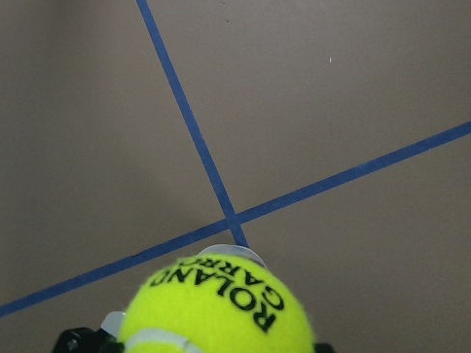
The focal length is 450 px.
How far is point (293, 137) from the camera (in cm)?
42.2
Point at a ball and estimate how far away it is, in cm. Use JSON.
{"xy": [220, 314], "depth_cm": 13.7}
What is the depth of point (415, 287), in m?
0.374
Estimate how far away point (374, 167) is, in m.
0.403
